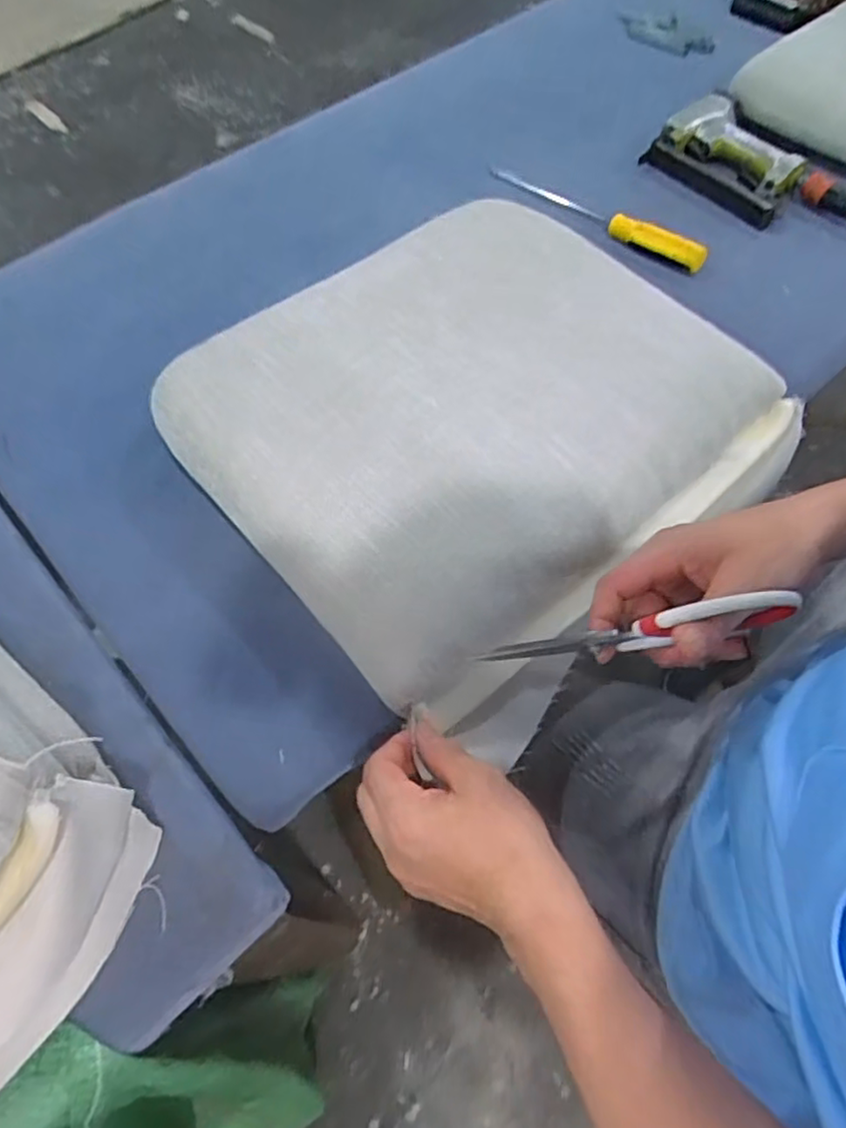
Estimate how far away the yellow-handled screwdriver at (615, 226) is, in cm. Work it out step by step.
Edge pixels: (494, 169), (705, 263)
True size parallel to the image plane ≈ 26.8 cm
Size in the image = √((705 - 494)² + (263 - 169)²) = 231 px
Focal length ≈ 660 px
Distance = focal length × true size / size in the image = 660 × 26.8 / 231 = 76.6 cm
